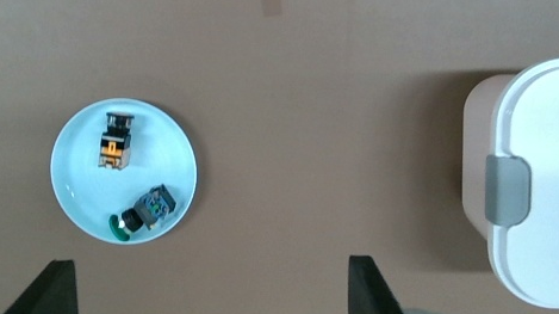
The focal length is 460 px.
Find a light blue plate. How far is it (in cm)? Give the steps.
Position in the image: (91, 192)
Edges: (51, 171), (196, 171)
Span in pixels = 196 - 51 = 145 px
Physical span ≈ 18.1 cm
Depth = focal length * physical span / span in pixels = 460 * 18.1 / 145 = 57.4 cm
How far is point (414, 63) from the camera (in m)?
0.57
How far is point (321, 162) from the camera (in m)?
0.58
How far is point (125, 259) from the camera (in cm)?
60.6
